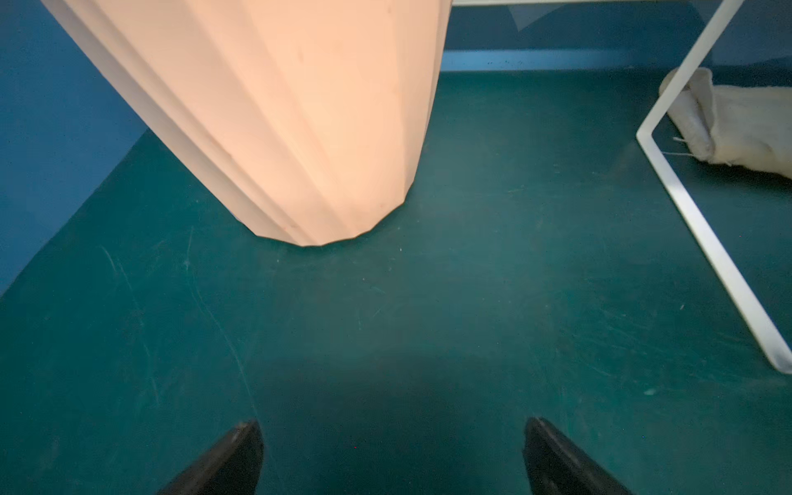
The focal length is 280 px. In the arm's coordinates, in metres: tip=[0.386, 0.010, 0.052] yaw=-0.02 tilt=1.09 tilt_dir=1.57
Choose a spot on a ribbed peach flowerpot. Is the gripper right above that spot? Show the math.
Ribbed peach flowerpot: pixel (278, 107)
Going straight down, the gripper lands at: (395, 430)
Offset right in the picture ≈ -0.037 m
Offset up in the picture ≈ 0.076 m
Picture right, in the arm's axes = (cos(yaw), sin(yaw)) = (cos(-0.02), sin(-0.02)) = (1.000, -0.020)
Picture up, in the arm's axes = (-sin(yaw), cos(yaw)) = (0.020, 1.000)
Move = offset right × picture right + offset up × picture up = -0.037 × (1.000, -0.020) + 0.076 × (0.020, 1.000) = (-0.035, 0.077) m
Target = tip + move = (0.386, 0.010) + (-0.035, 0.077) = (0.351, 0.087) m
Length of the move = √((-0.035)² + 0.077²) = 0.085 m
Lined up (within 0.02 m)? 0.085 ≥ 0.02, so no
